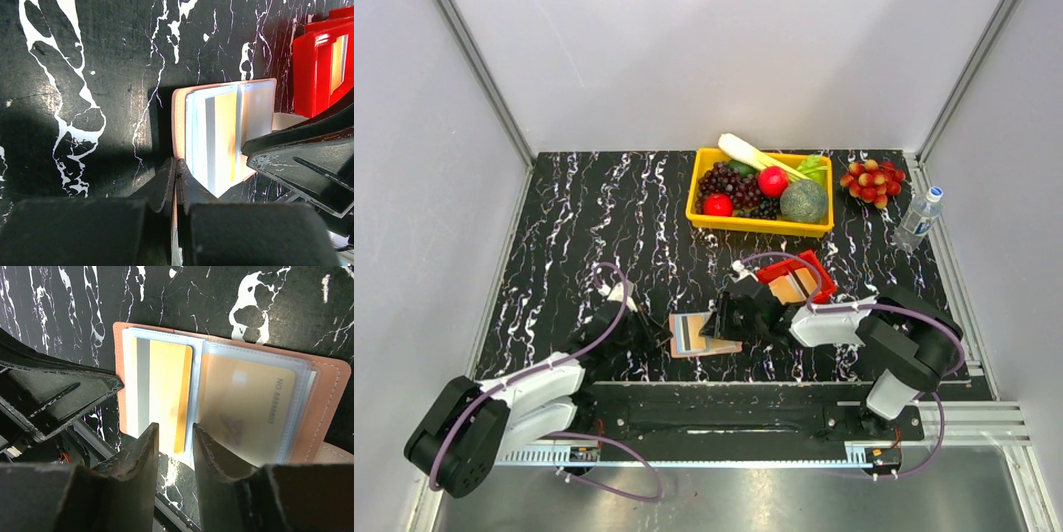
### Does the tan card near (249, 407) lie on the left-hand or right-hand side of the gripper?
Right.

